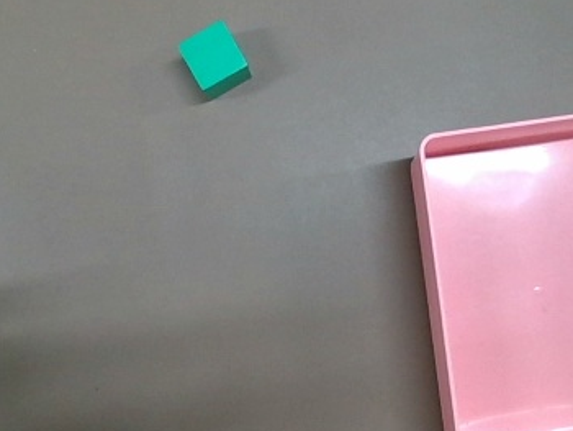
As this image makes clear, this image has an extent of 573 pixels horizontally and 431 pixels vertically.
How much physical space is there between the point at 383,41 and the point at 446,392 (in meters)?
0.34

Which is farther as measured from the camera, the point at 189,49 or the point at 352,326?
the point at 352,326

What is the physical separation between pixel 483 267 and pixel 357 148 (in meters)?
0.17

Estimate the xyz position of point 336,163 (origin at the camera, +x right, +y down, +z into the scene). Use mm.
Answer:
(50, -51, 637)

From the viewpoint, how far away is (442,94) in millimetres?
635

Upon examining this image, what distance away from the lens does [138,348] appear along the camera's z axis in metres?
0.64

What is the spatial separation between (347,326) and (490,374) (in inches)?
6.03

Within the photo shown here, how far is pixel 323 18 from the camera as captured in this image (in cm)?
63.7

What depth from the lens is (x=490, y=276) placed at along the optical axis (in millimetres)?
633

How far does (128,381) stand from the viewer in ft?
2.10

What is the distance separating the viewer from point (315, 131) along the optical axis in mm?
638

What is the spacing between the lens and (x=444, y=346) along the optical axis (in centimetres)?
55.2

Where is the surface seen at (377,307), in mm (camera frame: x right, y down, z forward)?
(92, 93, 636)

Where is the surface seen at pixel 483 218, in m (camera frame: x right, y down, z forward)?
(0.197, 0.004, 0.634)

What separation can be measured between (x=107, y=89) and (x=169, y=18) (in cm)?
9.3

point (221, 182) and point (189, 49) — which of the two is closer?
point (189, 49)

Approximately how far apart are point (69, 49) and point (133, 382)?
0.34 metres

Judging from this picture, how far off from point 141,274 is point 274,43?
266 millimetres

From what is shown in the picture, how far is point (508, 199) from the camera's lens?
633mm

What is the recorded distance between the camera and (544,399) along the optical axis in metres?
0.63

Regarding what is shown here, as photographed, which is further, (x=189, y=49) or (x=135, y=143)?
(x=135, y=143)
